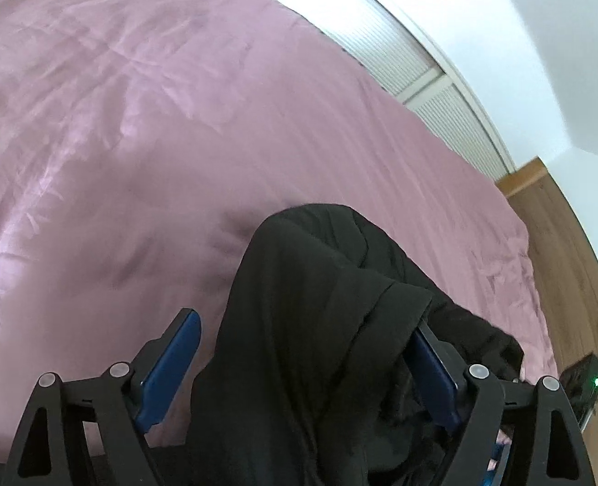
depth from camera for the spot at pixel (265, 42)
(a) 868 mm
(b) 452 mm
b
What's the distance from my viewpoint to the spot at pixel (504, 135)?
(a) 1055 mm
(b) 1982 mm
a
What is the distance between the camera and the spot at pixel (97, 218)?
(a) 289 mm
(b) 169 mm
b
Along the viewing direction, how far away is the spot at pixel (453, 353)?
(a) 119 mm
(b) 80 mm
(c) 54 mm
(d) 176 mm
b
